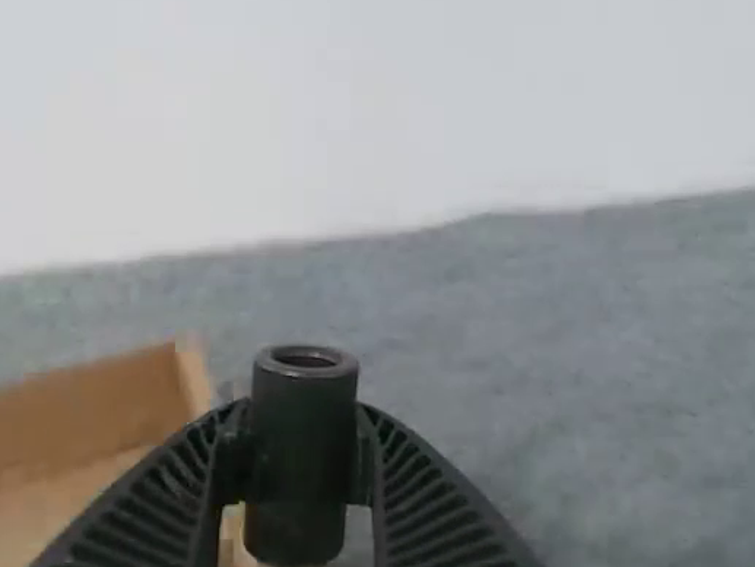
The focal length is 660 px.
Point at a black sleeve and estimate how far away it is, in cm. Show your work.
Pixel: (300, 449)
Edge pixels: (248, 456), (357, 457)
Span in pixels = √((357 − 248)² + (457 − 456)²) = 109 px
True span ≈ 1.9 cm
Depth = focal length × true span ÷ span in pixels = 660 × 1.9 ÷ 109 = 11.5 cm
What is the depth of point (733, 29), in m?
0.295
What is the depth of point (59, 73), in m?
0.289
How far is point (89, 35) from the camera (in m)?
0.282
